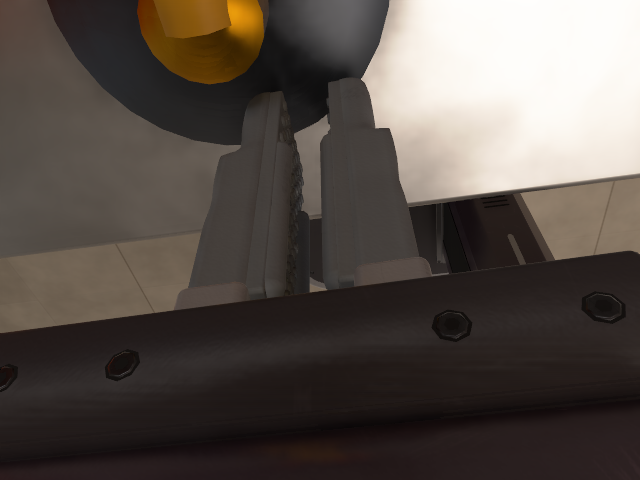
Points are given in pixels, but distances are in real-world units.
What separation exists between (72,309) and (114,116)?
1533mm

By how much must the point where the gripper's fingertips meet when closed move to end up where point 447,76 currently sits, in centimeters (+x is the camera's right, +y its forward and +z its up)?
(4.2, 0.8, 1.8)

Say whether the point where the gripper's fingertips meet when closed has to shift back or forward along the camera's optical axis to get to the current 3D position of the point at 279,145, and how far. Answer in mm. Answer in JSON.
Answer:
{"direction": "back", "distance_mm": 30}

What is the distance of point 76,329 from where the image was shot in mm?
73

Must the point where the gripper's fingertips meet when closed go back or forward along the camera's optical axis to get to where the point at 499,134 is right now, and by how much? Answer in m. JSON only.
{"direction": "forward", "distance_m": 0.022}

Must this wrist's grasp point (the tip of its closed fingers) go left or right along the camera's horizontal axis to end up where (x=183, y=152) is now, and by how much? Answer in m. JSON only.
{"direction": "left", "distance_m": 0.046}

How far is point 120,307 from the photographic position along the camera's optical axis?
4.965 feet

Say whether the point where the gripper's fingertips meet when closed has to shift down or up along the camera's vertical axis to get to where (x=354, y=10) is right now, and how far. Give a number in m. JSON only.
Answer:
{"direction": "up", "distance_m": 0.025}

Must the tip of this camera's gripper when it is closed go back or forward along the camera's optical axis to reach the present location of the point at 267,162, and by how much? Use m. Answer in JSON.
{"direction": "back", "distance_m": 0.035}

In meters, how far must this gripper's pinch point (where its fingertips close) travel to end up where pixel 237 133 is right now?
0.024

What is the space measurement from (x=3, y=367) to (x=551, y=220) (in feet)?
4.571

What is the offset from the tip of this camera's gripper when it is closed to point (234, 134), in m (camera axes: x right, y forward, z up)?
(-0.024, 0.004, -0.001)

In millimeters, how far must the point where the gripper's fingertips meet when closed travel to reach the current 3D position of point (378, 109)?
28

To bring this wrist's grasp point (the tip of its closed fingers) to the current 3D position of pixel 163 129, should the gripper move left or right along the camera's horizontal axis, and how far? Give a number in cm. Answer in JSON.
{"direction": "left", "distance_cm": 4.7}

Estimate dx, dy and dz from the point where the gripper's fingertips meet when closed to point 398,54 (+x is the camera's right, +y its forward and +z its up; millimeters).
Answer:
(26, 4, 23)

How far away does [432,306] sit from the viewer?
0.212ft

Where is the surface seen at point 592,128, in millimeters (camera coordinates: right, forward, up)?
(92, 170, 38)

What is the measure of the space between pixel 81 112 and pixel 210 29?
0.081 metres

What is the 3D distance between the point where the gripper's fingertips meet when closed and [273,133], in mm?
28

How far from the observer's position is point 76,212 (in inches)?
7.58
